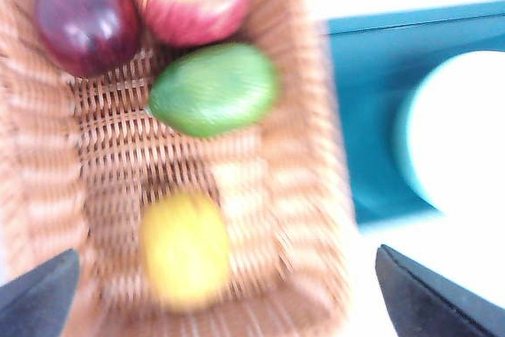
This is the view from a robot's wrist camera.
The basket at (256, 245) lies to the gripper's right.
The basket has a depth from the camera of 29.5 centimeters.
